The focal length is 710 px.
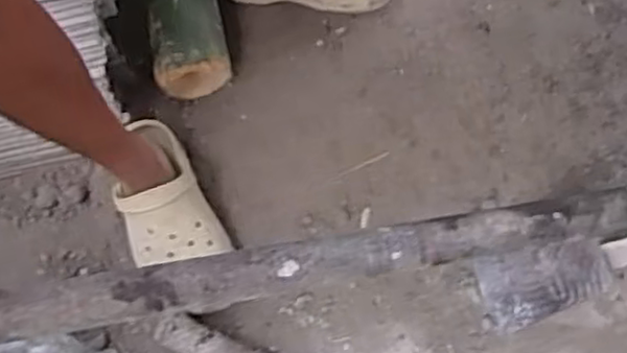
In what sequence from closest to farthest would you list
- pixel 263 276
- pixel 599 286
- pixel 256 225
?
pixel 263 276, pixel 599 286, pixel 256 225

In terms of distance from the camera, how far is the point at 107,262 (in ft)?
2.982

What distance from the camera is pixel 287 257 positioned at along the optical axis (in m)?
0.579

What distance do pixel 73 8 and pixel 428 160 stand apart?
469 mm

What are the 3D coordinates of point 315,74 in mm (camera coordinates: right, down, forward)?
(4, -145, 1004)

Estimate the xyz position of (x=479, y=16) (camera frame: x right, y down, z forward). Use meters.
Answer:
(0.247, -0.239, 1.024)

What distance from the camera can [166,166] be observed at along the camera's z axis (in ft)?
2.890

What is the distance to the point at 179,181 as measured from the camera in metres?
0.866

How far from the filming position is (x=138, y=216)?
0.865m

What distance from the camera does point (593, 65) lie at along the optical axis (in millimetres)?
966

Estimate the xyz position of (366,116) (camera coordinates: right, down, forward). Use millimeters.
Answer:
(74, -83, 967)

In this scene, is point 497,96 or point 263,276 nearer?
point 263,276

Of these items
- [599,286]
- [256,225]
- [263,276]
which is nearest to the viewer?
[263,276]

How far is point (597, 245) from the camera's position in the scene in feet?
2.614

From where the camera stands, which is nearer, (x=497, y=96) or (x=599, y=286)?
(x=599, y=286)

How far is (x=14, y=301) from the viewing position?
557 millimetres

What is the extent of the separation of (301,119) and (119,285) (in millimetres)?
458

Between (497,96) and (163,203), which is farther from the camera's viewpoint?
(497,96)

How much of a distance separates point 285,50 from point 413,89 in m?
0.194

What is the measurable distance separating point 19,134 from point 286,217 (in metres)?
0.349

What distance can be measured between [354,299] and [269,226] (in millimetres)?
143

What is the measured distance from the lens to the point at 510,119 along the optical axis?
3.122ft

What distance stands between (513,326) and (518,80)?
0.350 m
